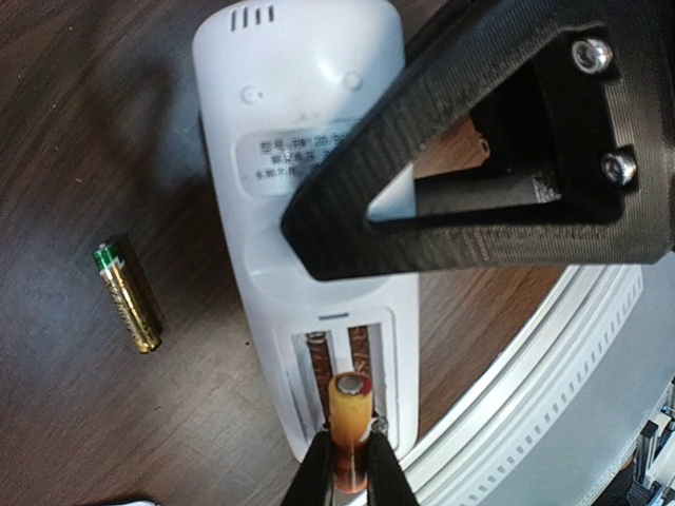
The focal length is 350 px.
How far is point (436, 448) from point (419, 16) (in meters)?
0.239

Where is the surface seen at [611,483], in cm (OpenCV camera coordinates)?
(53.5, 44.4, 48.4)

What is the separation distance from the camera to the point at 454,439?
0.671 feet

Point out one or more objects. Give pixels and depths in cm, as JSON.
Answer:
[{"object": "orange battery", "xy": [351, 405], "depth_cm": 7.8}, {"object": "golden-brass battery", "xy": [128, 308], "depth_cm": 10.9}, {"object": "remote control", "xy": [286, 137], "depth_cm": 6.0}]

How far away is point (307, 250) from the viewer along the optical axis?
0.064 m

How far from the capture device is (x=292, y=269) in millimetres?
72

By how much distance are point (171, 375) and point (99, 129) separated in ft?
0.328

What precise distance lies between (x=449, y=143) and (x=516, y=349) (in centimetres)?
13.6

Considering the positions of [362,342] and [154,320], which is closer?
[362,342]

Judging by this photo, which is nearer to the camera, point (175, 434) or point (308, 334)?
point (308, 334)

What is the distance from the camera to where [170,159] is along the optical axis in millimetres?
111

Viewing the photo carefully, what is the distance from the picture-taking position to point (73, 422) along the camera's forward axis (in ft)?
0.383

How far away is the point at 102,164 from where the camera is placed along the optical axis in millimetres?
102

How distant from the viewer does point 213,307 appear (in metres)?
0.130

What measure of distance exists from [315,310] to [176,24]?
11.3 centimetres

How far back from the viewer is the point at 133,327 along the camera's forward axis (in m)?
0.111

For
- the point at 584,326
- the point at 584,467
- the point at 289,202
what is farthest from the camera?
the point at 584,467

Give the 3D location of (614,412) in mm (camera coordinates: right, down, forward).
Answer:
(322, 179, 318)
